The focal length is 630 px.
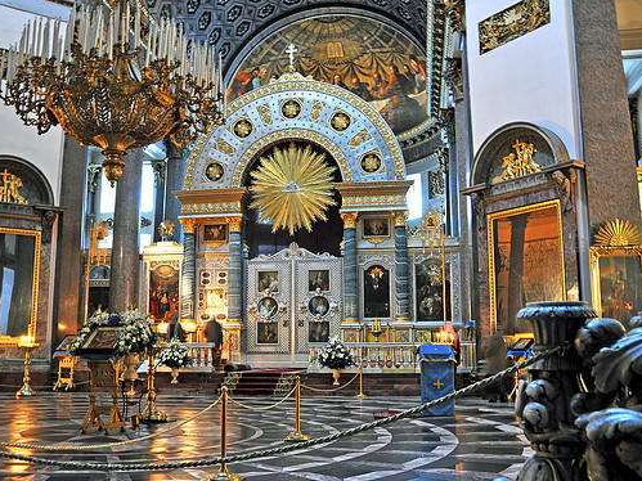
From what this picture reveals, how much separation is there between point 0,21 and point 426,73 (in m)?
16.5

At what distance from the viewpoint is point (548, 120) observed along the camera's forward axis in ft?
37.3

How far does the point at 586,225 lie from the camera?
10.6 meters

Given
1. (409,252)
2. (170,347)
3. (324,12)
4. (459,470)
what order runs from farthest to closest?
(324,12) > (409,252) > (170,347) > (459,470)

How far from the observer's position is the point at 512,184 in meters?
11.8

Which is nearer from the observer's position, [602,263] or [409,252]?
[602,263]

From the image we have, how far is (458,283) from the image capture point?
20215 millimetres

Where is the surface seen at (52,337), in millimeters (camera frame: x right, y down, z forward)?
(-6532, 2359, 15059)

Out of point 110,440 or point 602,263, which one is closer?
point 110,440

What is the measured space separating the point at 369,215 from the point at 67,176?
31.7 feet

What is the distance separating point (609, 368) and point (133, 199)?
1688 centimetres

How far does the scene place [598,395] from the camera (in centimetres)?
252

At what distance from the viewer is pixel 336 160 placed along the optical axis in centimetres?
2137

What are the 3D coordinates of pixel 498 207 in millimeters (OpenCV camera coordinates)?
(3378, -626, 12082)

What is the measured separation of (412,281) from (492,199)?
858 cm

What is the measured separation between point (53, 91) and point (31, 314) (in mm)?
7763

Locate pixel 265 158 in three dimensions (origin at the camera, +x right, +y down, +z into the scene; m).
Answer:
(-1.96, -2.89, 22.12)

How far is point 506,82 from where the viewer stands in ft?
40.1

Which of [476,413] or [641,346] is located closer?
[641,346]

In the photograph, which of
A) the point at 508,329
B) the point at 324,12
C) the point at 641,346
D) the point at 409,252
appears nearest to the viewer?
the point at 641,346

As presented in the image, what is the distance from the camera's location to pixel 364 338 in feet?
65.1

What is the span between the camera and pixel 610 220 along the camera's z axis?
34.7 feet

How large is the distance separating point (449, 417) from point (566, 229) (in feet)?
12.6
